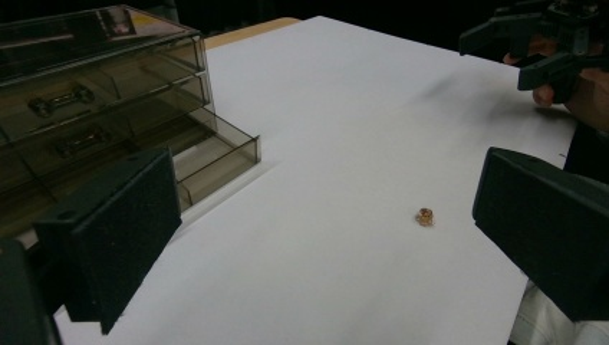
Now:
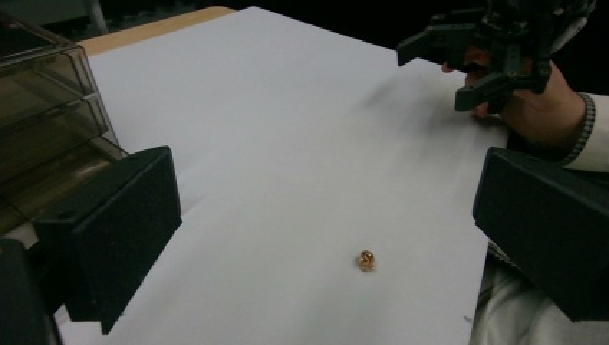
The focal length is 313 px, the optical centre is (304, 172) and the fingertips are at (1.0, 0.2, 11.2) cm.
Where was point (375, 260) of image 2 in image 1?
[434, 216]
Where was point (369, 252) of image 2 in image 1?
[429, 209]
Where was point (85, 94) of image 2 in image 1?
[198, 70]
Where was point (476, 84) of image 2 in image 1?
[540, 63]
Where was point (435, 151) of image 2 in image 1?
[496, 137]
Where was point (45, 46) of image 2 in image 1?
[177, 31]
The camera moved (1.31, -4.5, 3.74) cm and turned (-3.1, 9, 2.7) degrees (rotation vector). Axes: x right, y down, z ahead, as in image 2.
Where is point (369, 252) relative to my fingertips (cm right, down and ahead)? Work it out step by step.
Same point in image 1: (429, 209)
Lens distortion: small
Without the rotation = (429, 209) rotated by (3.1, -9, -2.7) degrees = (376, 186)
Disparity in y = 186 - 252 = -66 px
Pixels from centre = 186 - 172 = 14 px
Depth = (focal length × move down - pixels from centre × move ahead) / disparity = (313 × (-4.5) - 14 × 3.74) / (-66) = (-1408.5 - 52.36) / (-66) = -1460.86 / (-66) = 22.1 cm
Right of the camera = (x - centre x) × depth / focal length = (369 - 304) × 22.1 / 313 = 4.6 cm
Down from the camera = (y - centre y) × depth / focal length = (252 - 172) × 22.1 / 313 = 5.6 cm
From the fingertips = (right, down, depth) - fingertips = (4.6, 5.6, 22.1) - (1.0, 0.2, 11.2) = (3.6, 5.4, 10.9) cm
Would closing now pinch that exact spot? no
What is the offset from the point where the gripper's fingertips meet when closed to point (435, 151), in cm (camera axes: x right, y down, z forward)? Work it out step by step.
Same point in image 1: (496, 137)
Lens distortion: small
Without the rotation = (496, 137) rotated by (3.1, -9, -2.7) degrees = (433, 116)
Disparity in y = 116 - 151 = -35 px
Pixels from centre = 116 - 172 = -56 px
Depth = (focal length × move down - pixels from centre × move ahead) / disparity = (313 × (-4.5) - (-56) × 3.74) / (-35) = (-1408.5 - (-209.44)) / (-35) = -1199.06 / (-35) = 34.3 cm
Right of the camera = (x - centre x) × depth / focal length = (435 - 304) × 34.3 / 313 = 14.4 cm
Down from the camera = (y - centre y) × depth / focal length = (151 - 172) × 34.3 / 313 = -2.3 cm
From the fingertips = (right, down, depth) - fingertips = (14.4, -2.3, 34.3) - (1.0, 0.2, 11.2) = (13.4, -2.5, 23.1) cm
Would closing now pinch that exact spot? no
